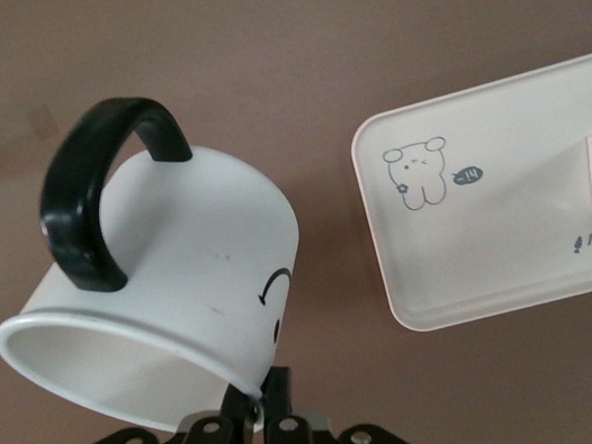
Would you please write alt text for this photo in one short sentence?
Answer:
A gripper at a tipped mug's rim, beside a pale tray decorated with a cartoon animal.
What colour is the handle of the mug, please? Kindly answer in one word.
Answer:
Black
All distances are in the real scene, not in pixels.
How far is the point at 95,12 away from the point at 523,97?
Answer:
Roughly 40.1cm in a straight line.
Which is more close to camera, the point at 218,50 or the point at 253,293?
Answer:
That would be the point at 253,293.
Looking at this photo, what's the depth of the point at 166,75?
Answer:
I'd estimate 40.6cm.
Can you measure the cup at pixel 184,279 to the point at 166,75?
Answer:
My estimate is 33.5cm.
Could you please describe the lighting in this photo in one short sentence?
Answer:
The lighting is soft and rather dim, with only faint shadows.
